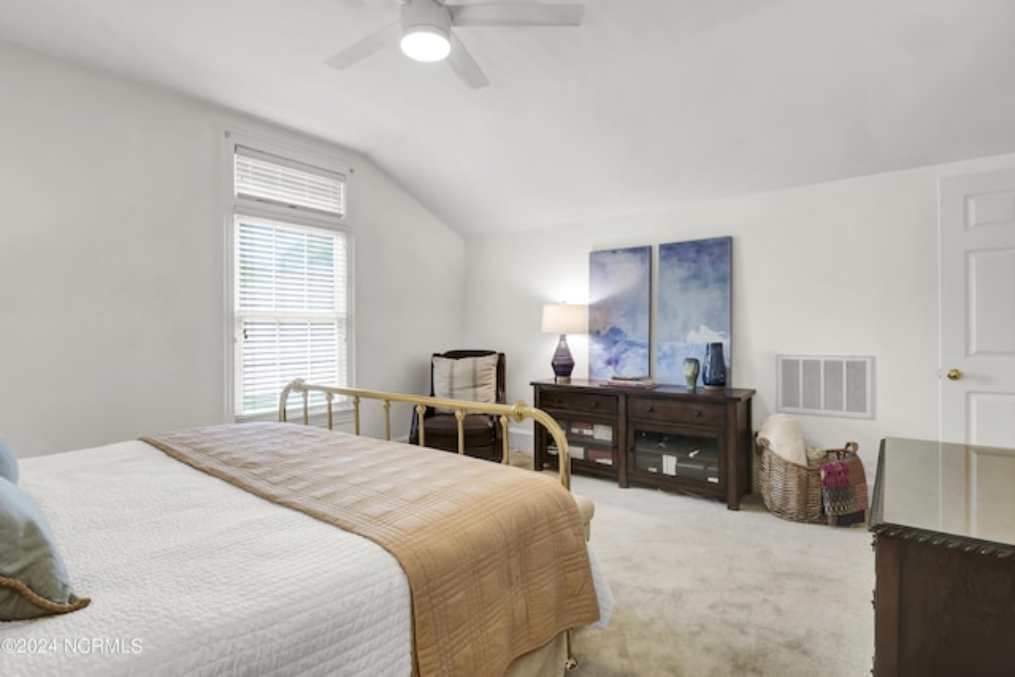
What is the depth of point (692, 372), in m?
3.467
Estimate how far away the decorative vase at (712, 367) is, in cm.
344.3
